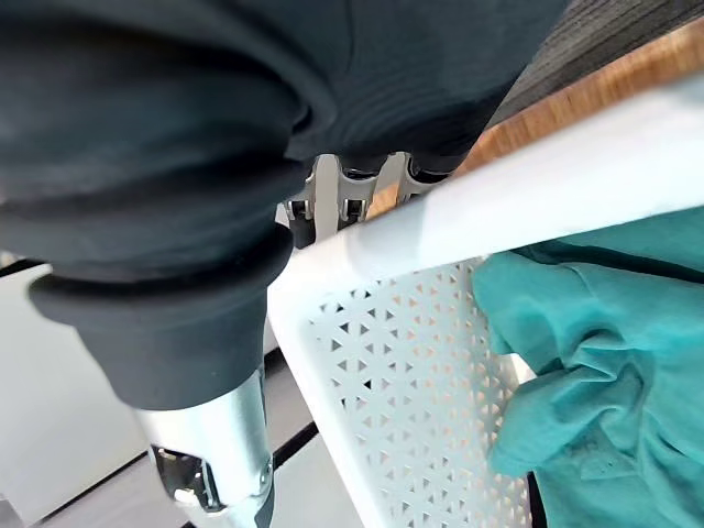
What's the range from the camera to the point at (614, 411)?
Around 6.3 in
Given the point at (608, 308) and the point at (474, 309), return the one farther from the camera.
The point at (474, 309)
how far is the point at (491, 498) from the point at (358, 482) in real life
Around 3.9 in
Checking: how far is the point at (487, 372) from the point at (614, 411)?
Around 2.4 in
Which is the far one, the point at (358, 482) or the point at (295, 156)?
The point at (358, 482)
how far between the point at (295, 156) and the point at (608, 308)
Around 5.8 in
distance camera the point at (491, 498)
Around 7.5 in
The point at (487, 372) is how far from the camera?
Around 8.0 in
